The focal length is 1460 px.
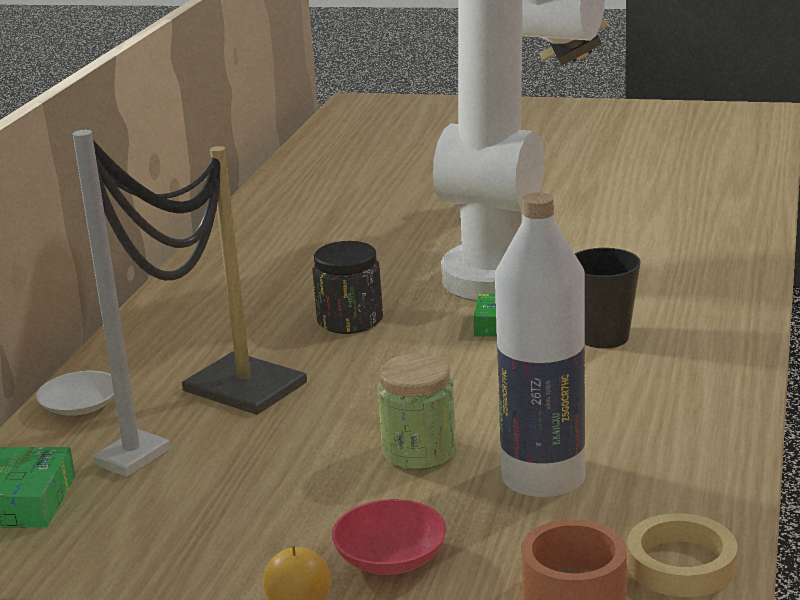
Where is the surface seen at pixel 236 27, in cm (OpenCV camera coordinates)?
(-27.3, -45.5, 244.6)

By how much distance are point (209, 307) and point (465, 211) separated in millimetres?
368

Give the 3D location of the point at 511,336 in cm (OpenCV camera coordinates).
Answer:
(11.0, 3.6, 143.9)

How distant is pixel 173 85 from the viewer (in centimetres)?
221.6

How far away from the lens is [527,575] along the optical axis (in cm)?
132.2

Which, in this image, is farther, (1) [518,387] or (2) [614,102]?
(2) [614,102]

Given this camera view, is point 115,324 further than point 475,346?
No

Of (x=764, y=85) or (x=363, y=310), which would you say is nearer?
(x=363, y=310)

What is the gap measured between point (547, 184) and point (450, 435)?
846 mm

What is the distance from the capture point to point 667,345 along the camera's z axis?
179.3 cm

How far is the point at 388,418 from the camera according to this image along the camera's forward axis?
1.545 m

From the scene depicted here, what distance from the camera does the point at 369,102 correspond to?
9.090 ft

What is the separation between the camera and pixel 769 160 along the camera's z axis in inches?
92.94

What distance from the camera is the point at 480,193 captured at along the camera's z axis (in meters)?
1.890

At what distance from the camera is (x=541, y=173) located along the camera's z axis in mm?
1942

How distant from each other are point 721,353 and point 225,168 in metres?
0.633

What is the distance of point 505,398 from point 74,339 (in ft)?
2.374
